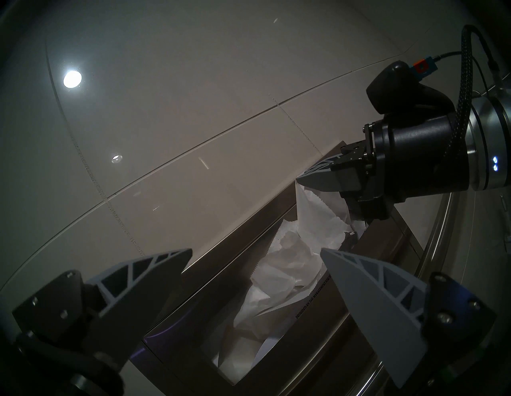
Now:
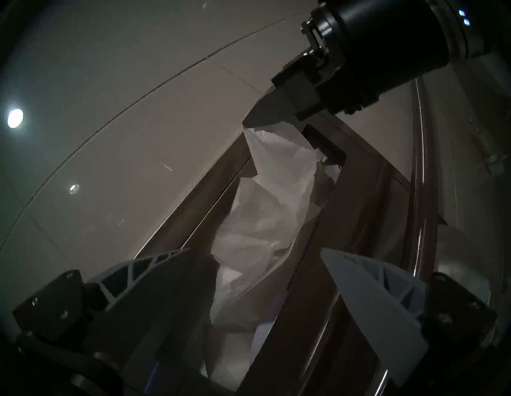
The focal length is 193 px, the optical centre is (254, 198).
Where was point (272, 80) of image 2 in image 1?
[330, 165]
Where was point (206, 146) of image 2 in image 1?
[262, 186]
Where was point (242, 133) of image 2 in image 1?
[293, 183]
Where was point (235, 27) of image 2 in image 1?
[306, 76]
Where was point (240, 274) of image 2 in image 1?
[268, 297]
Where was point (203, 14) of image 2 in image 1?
[281, 56]
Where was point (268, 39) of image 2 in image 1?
[332, 93]
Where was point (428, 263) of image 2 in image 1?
hidden
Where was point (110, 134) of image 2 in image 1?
[192, 158]
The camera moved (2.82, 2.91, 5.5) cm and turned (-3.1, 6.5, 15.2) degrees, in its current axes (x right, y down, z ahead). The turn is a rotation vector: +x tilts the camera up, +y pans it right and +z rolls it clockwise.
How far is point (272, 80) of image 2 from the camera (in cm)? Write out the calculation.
Match in image 1: (330, 165)
Lens distortion: too large to triangulate
Estimated depth ≈ 13.5 cm
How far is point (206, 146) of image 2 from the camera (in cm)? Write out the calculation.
Match in image 1: (262, 186)
Lens distortion: small
Without the rotation = (262, 186) rotated by (3.1, -6.5, -15.2) degrees = (235, 177)
Disparity in y = 177 - 146 = 31 px
Pixels from centre = 177 - 198 = -21 px
Depth = (focal length · move down - pixels from centre · move ahead) / disparity = (193 · 2.91 - (-21) · 5.5) / 31 = (561.63 - (-115.5)) / 31 = 677.13 / 31 = 21.8 cm
